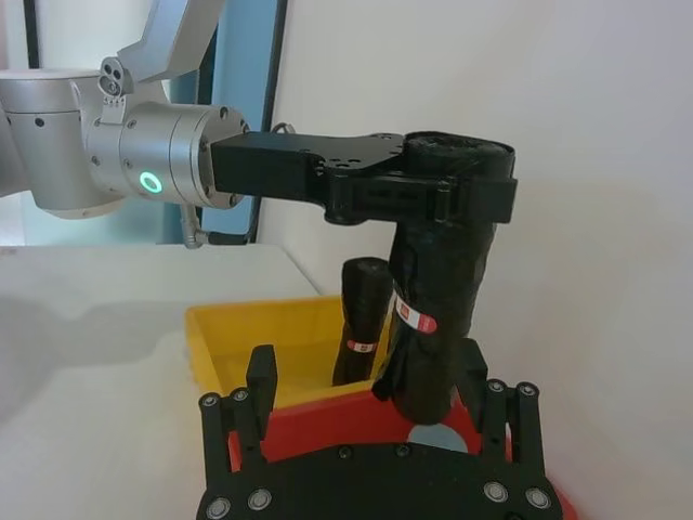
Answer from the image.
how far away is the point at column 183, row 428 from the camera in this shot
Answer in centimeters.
approximately 41.7 cm
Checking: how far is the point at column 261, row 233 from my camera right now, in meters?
approximately 1.004 m
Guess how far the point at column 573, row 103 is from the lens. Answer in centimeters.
approximately 33.7 cm
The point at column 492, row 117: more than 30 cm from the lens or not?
yes
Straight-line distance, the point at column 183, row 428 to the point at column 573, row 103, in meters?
approximately 0.456 m
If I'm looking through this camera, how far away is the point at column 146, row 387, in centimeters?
approximately 45.7 cm
